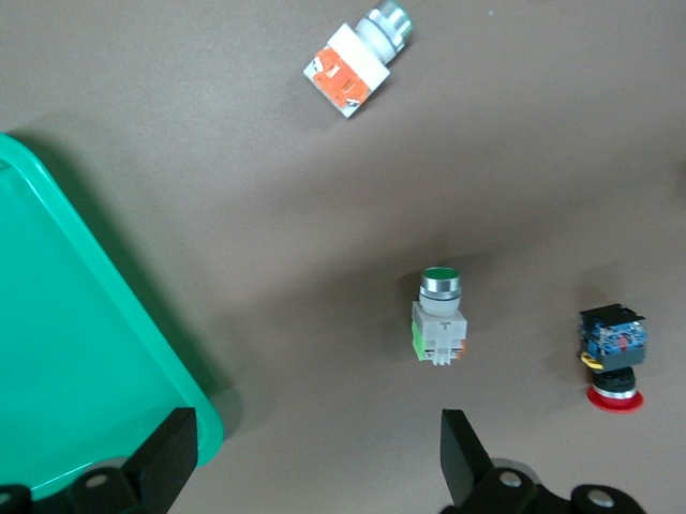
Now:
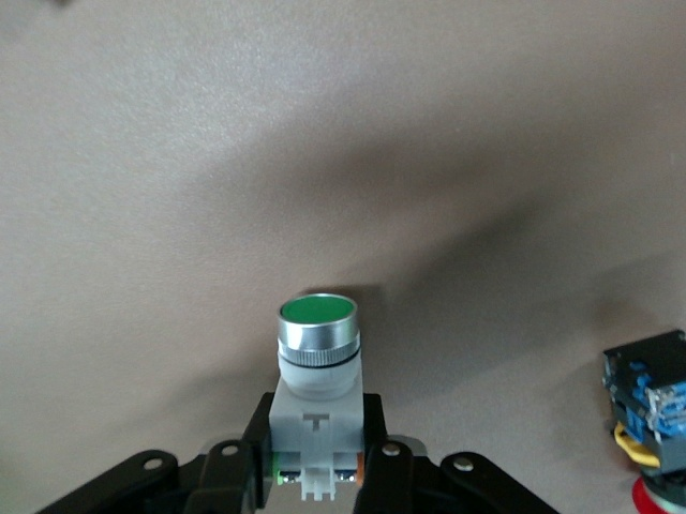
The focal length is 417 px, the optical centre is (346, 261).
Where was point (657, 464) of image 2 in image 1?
[602, 368]
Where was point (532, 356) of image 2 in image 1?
[543, 311]
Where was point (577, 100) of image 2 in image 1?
[580, 184]
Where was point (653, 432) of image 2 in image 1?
[600, 349]
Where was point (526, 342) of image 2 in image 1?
[541, 303]
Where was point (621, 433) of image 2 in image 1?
[584, 356]
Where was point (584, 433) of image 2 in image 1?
[565, 358]
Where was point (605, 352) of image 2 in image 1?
[580, 312]
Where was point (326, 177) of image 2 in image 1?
[457, 210]
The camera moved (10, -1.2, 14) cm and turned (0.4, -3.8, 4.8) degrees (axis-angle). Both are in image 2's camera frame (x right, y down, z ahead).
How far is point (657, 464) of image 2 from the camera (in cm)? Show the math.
Match in image 1: (602, 368)
Lens distortion: small
Without the rotation = (602, 368) rotated by (-0.4, 3.8, -4.8) degrees = (651, 352)
Disparity in y = 352 - 464 = -112 px
Pixels from centre = 352 - 261 = 91 px
Depth = (focal length * move down - pixels from centre * move ahead) / disparity = (417 * (-1.2) - 91 * 14) / (-112) = (-500.4 - 1274) / (-112) = -1774.4 / (-112) = 15.8 cm
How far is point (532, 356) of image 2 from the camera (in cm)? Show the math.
Match in image 1: (543, 311)
Lens distortion: small
Without the rotation = (543, 311) rotated by (-0.4, 3.8, -4.8) degrees = (582, 297)
Disparity in y = 297 - 356 = -59 px
Pixels from centre = 297 - 261 = 36 px
Depth = (focal length * move down - pixels from centre * move ahead) / disparity = (417 * (-1.2) - 36 * 14) / (-59) = (-500.4 - 504) / (-59) = -1004.4 / (-59) = 17.0 cm
